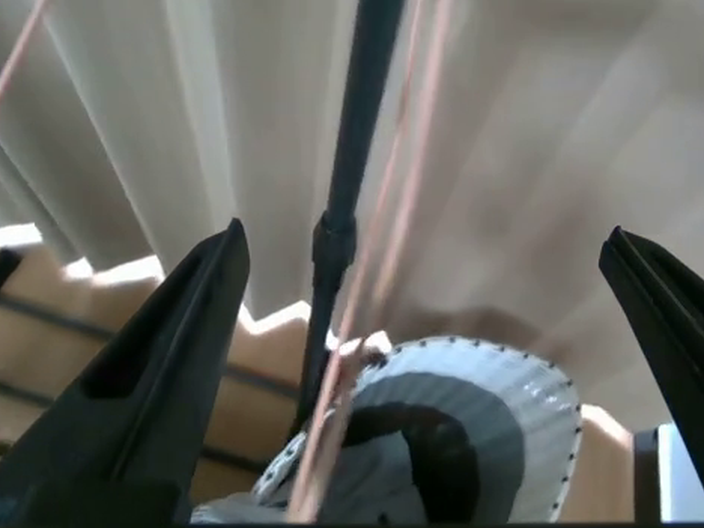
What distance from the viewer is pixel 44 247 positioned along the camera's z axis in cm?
107.4

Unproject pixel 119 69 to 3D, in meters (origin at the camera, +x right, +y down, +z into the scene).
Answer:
(-0.274, -0.230, 0.601)

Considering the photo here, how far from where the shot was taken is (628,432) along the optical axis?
108.3 centimetres

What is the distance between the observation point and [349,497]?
3.094 ft

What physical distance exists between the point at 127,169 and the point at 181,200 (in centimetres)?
9.2

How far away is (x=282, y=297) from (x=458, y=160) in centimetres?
54.9

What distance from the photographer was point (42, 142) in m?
0.757

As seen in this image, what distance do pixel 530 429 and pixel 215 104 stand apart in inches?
26.26

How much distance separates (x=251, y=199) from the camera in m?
0.810

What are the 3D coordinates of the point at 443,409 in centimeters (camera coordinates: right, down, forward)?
(17.4, 27.7, 91.5)

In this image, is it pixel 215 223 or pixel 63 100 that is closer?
pixel 63 100

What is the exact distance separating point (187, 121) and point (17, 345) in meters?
0.642

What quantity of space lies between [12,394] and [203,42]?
79.4 centimetres

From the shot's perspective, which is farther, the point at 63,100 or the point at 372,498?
the point at 372,498

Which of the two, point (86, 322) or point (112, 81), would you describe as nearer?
point (112, 81)

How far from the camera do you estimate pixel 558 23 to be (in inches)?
17.48

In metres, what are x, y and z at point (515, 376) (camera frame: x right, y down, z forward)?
(0.257, 0.178, 0.749)

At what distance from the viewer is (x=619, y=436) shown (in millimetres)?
1074

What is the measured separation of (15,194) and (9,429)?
0.432 metres

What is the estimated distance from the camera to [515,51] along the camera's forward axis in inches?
18.71

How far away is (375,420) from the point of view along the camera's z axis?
99.0 centimetres
